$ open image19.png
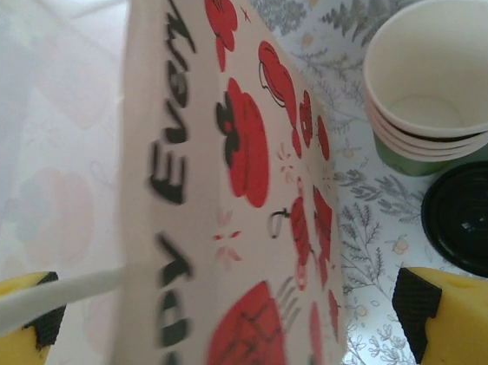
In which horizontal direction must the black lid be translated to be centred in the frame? Left.
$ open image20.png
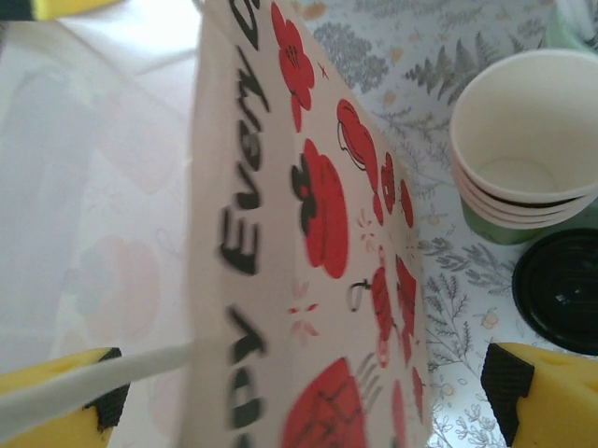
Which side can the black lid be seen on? Right.
